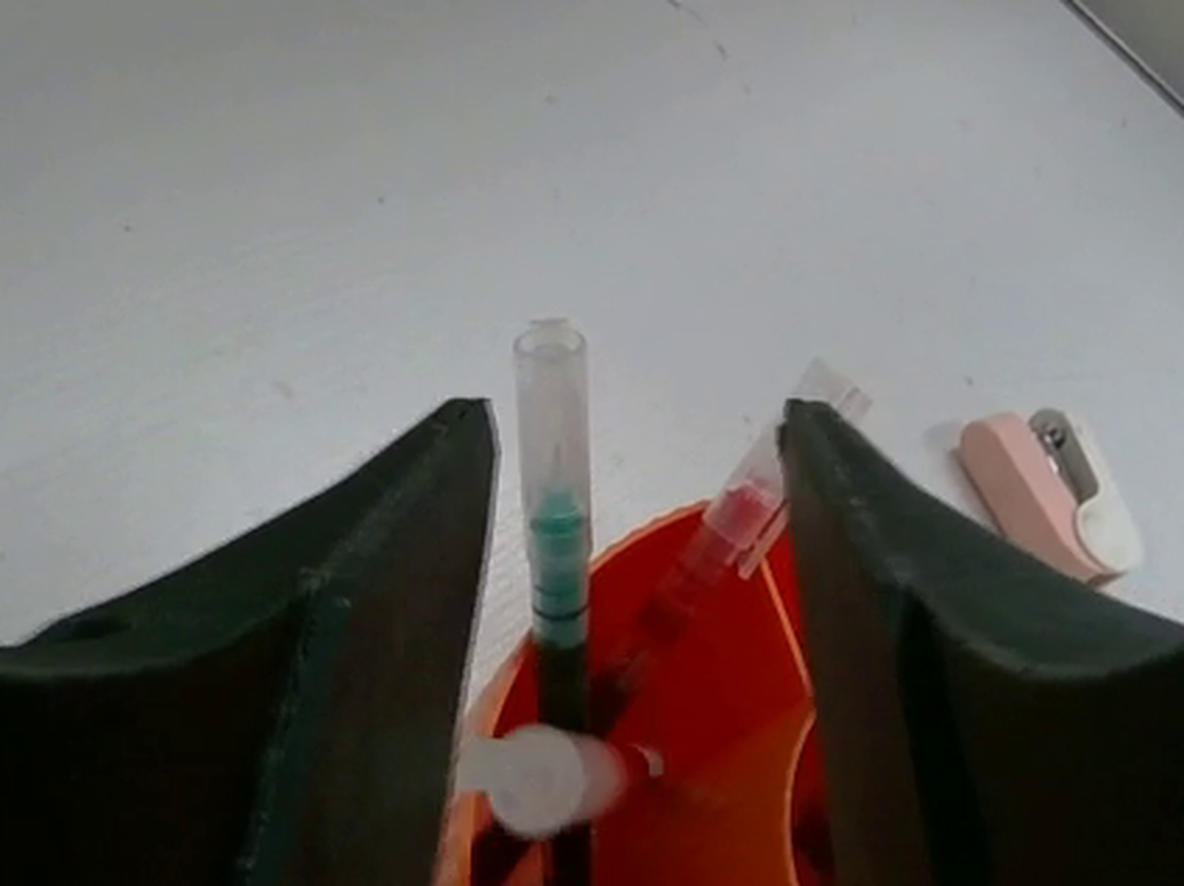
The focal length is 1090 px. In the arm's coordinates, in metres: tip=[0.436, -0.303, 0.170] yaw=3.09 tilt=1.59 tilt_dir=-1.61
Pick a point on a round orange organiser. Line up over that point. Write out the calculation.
Round orange organiser: at (711, 856)
Spot straight below the gripper: (561, 532)
Error right in the picture ≈ 0.037 m
Error up in the picture ≈ -0.039 m
Picture right, in the arm's axes = (cos(yaw), sin(yaw)) = (cos(3.09), sin(3.09)) = (-0.999, 0.052)
Picture up, in the arm's axes = (-sin(yaw), cos(yaw)) = (-0.052, -0.999)
Move = error right * picture right + error up * picture up = 0.037 * (-0.999, 0.052) + (-0.039) * (-0.052, -0.999) = (-0.035, 0.041) m
Target = tip + move = (0.436, -0.303) + (-0.035, 0.041) = (0.401, -0.262) m
Distance to move = sqrt((-0.035)^2 + 0.041^2) = 0.054 m
Already lined up (within 0.02 m)? 0.054 >= 0.02, so no
